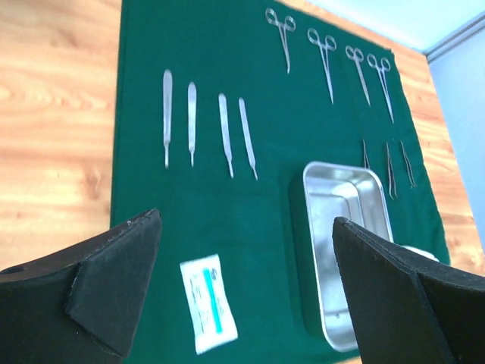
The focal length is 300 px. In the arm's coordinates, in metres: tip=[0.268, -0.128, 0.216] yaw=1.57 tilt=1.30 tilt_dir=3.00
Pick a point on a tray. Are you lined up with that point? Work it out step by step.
Tray: at (330, 191)
Spot straight below the gripper: (159, 264)
Gap right in the picture: about 0.252 m
Gap up in the picture: about 0.133 m
Picture right, in the arm's axes = (cos(yaw), sin(yaw)) = (cos(1.57), sin(1.57)) = (0.001, 1.000)
Picture up, in the arm's axes = (-sin(yaw), cos(yaw)) = (-1.000, 0.001)
Move = gap right * picture right + gap up * picture up = 0.252 * (0.001, 1.000) + 0.133 * (-1.000, 0.001) = (-0.133, 0.252) m
New position = tip + move = (0.268, -0.128) + (-0.133, 0.252) = (0.135, 0.124) m
Length of the move = sqrt((-0.133)^2 + 0.252^2) = 0.285 m
Lined up (within 0.02 m)? 0.285 >= 0.02, so no
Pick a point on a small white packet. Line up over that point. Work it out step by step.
Small white packet: at (213, 321)
Spot straight below the gripper: (159, 264)
Gap right in the picture: about 0.066 m
Gap up in the picture: about -0.057 m
Picture right, in the arm's axes = (cos(yaw), sin(yaw)) = (cos(1.57), sin(1.57)) = (0.001, 1.000)
Picture up, in the arm's axes = (-sin(yaw), cos(yaw)) = (-1.000, 0.001)
Move = gap right * picture right + gap up * picture up = 0.066 * (0.001, 1.000) + (-0.057) * (-1.000, 0.001) = (0.057, 0.066) m
New position = tip + move = (0.268, -0.128) + (0.057, 0.066) = (0.325, -0.062) m
Length of the move = sqrt(0.057^2 + 0.066^2) = 0.087 m
Lined up already (within 0.02 m)? 0.087 >= 0.02, so no
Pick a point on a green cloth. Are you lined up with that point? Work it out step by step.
Green cloth: at (220, 45)
Spot straight below the gripper: (159, 264)
Gap right in the picture: about 0.043 m
Gap up in the picture: about 0.327 m
Picture right, in the arm's axes = (cos(yaw), sin(yaw)) = (cos(1.57), sin(1.57)) = (0.001, 1.000)
Picture up, in the arm's axes = (-sin(yaw), cos(yaw)) = (-1.000, 0.001)
Move = gap right * picture right + gap up * picture up = 0.043 * (0.001, 1.000) + 0.327 * (-1.000, 0.001) = (-0.327, 0.043) m
New position = tip + move = (0.268, -0.128) + (-0.327, 0.043) = (-0.059, -0.085) m
Length of the move = sqrt((-0.327)^2 + 0.043^2) = 0.330 m
Lined up (within 0.02 m)? 0.330 >= 0.02, so no
